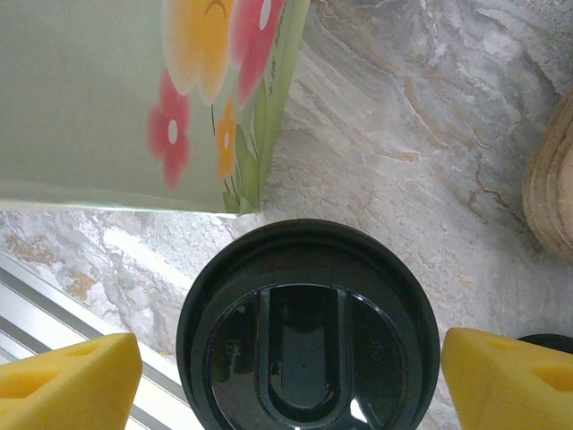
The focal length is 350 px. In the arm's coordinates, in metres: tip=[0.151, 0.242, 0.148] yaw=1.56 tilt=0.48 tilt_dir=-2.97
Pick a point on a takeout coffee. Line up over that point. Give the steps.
Takeout coffee: pixel (307, 327)
Spot straight below the gripper: (294, 336)
Offset right in the picture ~ 0.004 m
Offset up in the picture ~ 0.003 m
Picture right, in the arm's axes = (cos(yaw), sin(yaw)) = (cos(1.56), sin(1.56)) = (0.011, 1.000)
Picture up, in the arm's axes = (-sin(yaw), cos(yaw)) = (-1.000, 0.011)
Move = offset right * picture right + offset up * picture up = 0.004 * (0.011, 1.000) + 0.003 * (-1.000, 0.011) = (-0.003, 0.004) m
New position = tip + move = (0.151, 0.242) + (-0.003, 0.004) = (0.148, 0.246) m
Distance to move = sqrt((-0.003)**2 + 0.004**2) = 0.005 m
Lined up already (within 0.02 m)? 0.005 < 0.02, so yes
